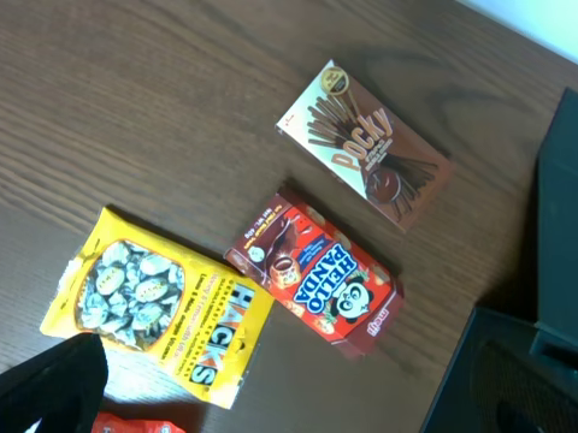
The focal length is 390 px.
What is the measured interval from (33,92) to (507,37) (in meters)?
0.450

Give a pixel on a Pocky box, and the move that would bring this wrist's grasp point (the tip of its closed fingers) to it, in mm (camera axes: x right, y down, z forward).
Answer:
(365, 143), offset (68, -97, 246)

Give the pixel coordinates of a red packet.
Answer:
(139, 423)

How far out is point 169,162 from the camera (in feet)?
1.139

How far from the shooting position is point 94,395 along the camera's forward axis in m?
0.091

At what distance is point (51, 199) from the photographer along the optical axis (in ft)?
1.098

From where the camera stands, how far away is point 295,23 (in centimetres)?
36.4

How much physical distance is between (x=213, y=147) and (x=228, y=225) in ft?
0.235

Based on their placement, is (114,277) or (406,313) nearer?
(114,277)

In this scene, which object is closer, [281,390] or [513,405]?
[513,405]

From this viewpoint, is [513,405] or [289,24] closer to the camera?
[513,405]

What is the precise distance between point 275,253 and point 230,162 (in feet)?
0.316

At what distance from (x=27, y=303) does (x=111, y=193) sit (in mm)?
118

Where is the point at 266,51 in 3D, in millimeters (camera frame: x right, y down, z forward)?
(-21, -153, 360)

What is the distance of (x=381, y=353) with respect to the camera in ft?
1.200

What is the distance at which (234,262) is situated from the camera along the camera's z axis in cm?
32.5

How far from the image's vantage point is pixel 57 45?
33.8cm

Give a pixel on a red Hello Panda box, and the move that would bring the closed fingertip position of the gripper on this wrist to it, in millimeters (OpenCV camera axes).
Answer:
[312,277], offset (21, 15, 223)

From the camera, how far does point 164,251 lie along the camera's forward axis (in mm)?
328

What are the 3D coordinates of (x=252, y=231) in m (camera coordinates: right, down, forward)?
(-0.030, 0.012, 0.315)
